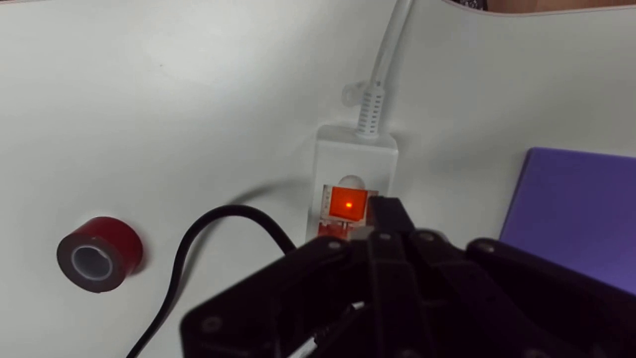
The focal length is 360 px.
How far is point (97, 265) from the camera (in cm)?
26.8
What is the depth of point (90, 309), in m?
0.312
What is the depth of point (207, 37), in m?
0.229
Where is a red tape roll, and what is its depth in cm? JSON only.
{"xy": [100, 250], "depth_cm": 26.1}
